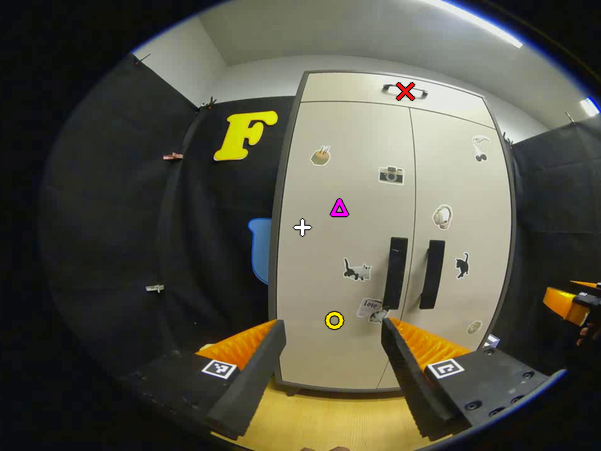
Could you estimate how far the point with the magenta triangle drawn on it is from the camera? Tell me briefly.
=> Estimated at 35.6 cm.
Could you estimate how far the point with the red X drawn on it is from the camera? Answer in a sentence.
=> It's about 34.0 cm away.
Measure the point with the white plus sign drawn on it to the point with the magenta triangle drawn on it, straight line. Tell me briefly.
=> About 8.0 cm.
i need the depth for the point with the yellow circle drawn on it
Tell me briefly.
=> Roughly 34.8 cm.
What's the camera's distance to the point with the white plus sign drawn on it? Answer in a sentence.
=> It's about 36.8 cm away.
